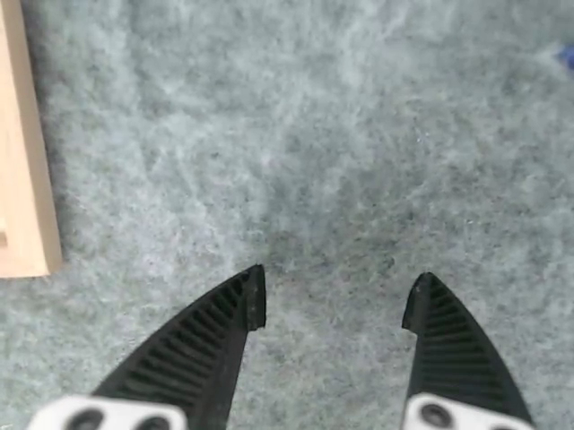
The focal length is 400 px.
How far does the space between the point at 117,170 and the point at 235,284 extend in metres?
0.05

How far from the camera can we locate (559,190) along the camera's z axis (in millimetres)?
124

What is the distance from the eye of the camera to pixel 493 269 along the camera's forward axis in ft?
0.42

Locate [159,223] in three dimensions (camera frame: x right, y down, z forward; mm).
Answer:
(-42, 3, 125)

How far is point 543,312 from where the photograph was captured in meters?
0.13

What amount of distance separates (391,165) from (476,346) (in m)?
0.05

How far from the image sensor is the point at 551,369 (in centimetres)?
13.8

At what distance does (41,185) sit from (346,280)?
0.10 m

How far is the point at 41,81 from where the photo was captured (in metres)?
0.12

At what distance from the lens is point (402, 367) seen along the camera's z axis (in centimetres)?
13.6

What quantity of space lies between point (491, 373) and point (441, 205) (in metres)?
0.05

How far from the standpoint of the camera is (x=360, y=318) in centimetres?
13.2

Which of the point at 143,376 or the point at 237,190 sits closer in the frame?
the point at 143,376

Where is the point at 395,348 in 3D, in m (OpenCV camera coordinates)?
(0.033, 0.044, 0.135)

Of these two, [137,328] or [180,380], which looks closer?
[180,380]

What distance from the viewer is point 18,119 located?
0.11 meters

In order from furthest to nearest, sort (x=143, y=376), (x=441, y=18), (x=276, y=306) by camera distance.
1. (x=276, y=306)
2. (x=441, y=18)
3. (x=143, y=376)

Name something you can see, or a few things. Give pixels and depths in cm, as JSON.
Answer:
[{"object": "grey carpet", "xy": [314, 134], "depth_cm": 11.8}]
